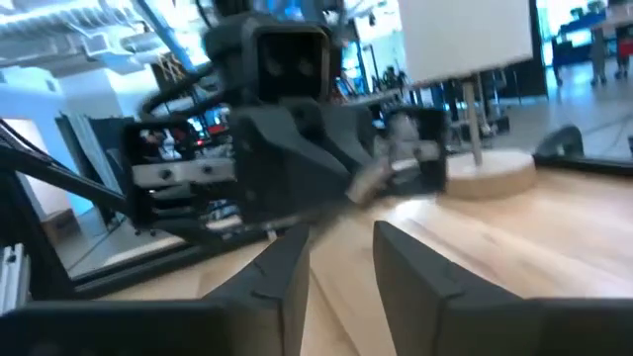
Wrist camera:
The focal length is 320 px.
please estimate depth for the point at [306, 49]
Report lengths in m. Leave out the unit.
0.19
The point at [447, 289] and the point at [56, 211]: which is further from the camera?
point at [56, 211]
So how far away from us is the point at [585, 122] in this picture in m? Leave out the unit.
3.43
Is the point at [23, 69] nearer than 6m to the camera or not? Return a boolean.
true
